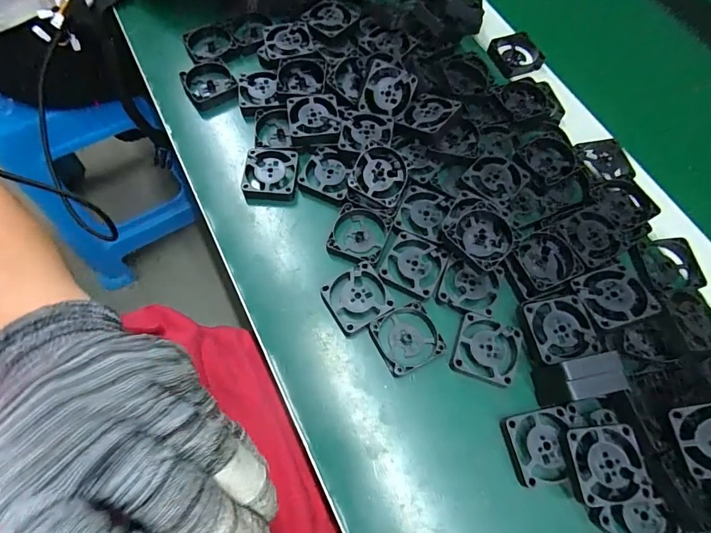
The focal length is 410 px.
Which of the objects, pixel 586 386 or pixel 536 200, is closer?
pixel 586 386

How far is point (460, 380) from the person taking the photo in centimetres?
27.4

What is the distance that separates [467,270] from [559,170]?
117 mm

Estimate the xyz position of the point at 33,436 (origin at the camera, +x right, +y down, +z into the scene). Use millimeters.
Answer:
(-92, 49, 117)

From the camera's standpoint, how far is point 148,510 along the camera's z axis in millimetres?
120

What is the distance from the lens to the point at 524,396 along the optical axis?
26.4 centimetres

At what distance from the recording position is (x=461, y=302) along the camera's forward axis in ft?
0.917

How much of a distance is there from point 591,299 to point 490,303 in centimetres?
6.5

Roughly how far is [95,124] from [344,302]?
0.663 meters

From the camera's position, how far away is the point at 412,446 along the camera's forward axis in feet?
0.870

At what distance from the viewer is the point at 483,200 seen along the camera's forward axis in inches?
11.74

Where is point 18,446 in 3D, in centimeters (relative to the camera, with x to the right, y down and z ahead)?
(-9.5, 5.1, 11.5)

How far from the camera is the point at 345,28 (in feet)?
1.189

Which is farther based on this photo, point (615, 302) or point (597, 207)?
point (597, 207)

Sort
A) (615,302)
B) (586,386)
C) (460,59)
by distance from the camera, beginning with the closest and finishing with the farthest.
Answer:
(586,386)
(615,302)
(460,59)

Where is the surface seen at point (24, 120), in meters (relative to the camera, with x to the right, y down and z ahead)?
(-0.564, -0.249, 0.692)

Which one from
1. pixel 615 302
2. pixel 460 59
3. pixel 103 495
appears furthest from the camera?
pixel 460 59

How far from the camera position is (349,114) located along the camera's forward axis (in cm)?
32.5

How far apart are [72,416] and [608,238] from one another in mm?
320

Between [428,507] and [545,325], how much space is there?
0.136 metres

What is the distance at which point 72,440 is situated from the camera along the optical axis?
11.9 cm

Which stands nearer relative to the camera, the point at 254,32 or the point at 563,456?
the point at 563,456

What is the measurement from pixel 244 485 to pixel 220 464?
0.013 meters
